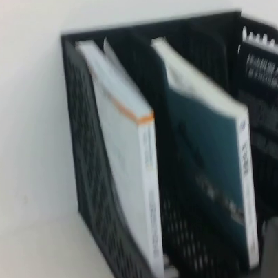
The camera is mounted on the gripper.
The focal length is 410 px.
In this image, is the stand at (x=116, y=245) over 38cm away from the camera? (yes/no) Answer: Yes
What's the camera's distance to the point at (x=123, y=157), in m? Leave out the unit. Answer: 0.386
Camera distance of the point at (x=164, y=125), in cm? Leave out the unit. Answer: 49.1
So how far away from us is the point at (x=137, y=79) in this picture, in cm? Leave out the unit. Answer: 50.9
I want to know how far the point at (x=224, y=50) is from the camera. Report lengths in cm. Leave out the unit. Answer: 53.1
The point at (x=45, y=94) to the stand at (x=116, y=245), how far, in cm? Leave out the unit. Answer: 20.4
